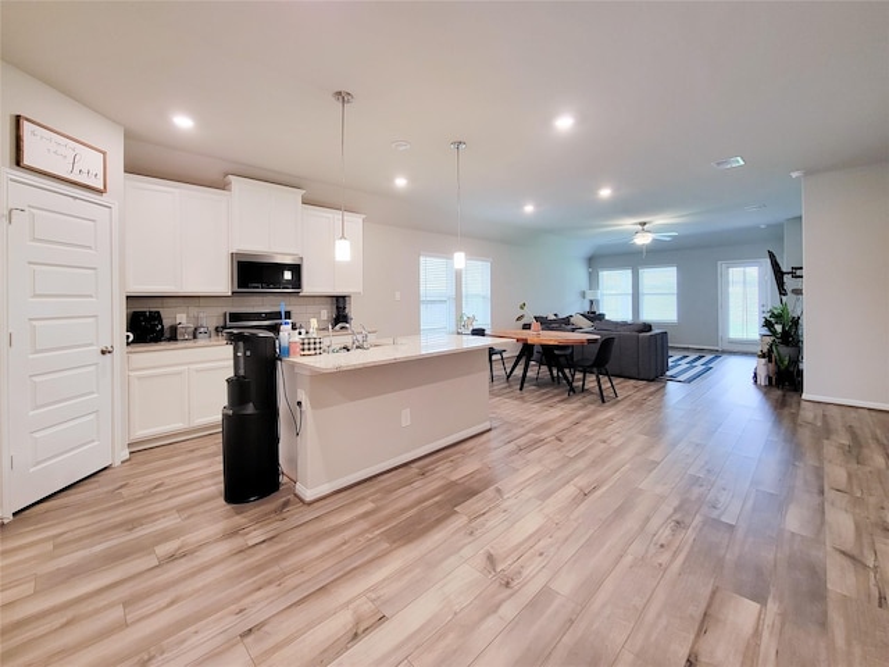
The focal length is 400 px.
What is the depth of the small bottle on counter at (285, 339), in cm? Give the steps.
Opposite edges: (286, 320), (282, 358)
Actual size ≈ 25.8 cm
Apparent size = √((286 - 282)² + (358 - 320)²) = 38 px
Depth = focal length × actual size / apparent size = 400 × 25.8 / 38 = 271.6 cm
